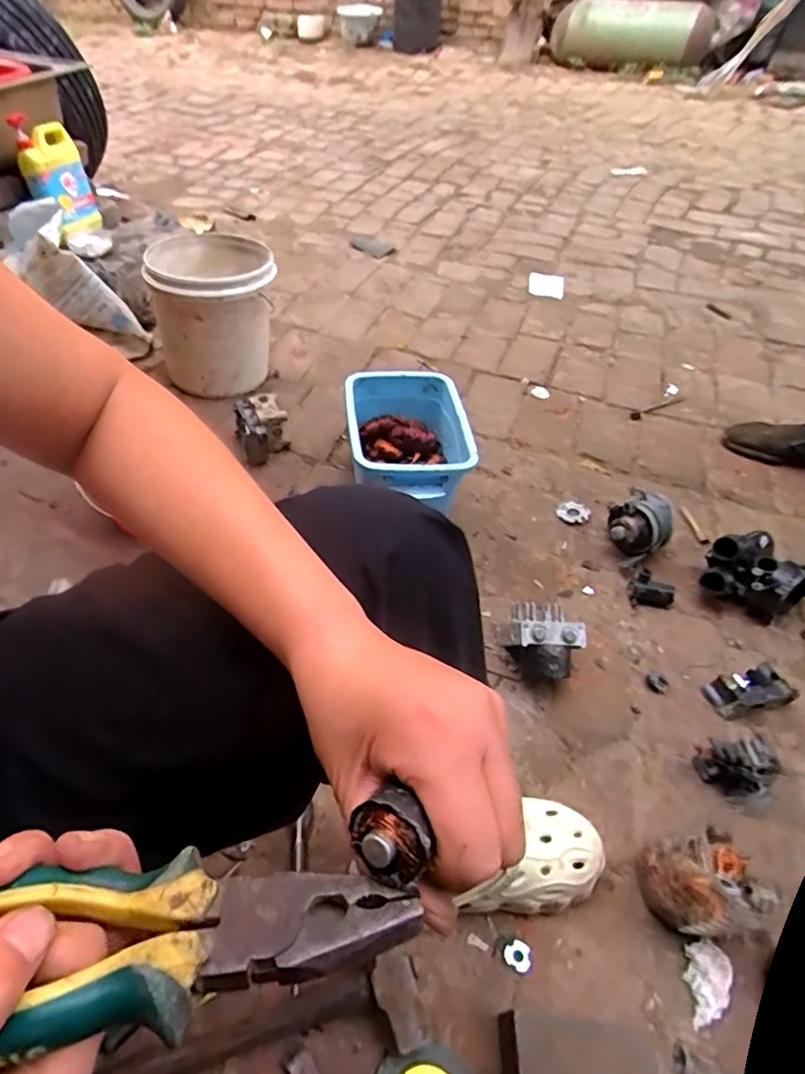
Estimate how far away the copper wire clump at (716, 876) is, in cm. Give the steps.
Edge pixels: (640, 893), (777, 893)
Real size ≈ 14.1 cm
Apparent size = 777 − 640 = 137 px
Focal length ≈ 580 px
Distance from the camera = focal length × real size ÷ apparent size = 580 × 14.1 ÷ 137 = 59.7 cm
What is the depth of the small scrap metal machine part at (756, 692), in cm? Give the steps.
Edge pixels: (708, 702), (787, 680)
Real size ≈ 11.0 cm
Apparent size = √((787 − 708)² + (702 − 680)²) = 82 px
Distance from the camera = focal length × real size ÷ apparent size = 580 × 11.0 ÷ 82 = 77.8 cm
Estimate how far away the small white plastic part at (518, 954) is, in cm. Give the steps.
Edge pixels: (517, 938), (517, 973)
Real size ≈ 3.6 cm
Apparent size = 973 − 938 = 35 px
Distance from the camera = focal length × real size ÷ apparent size = 580 × 3.6 ÷ 35 = 59.7 cm
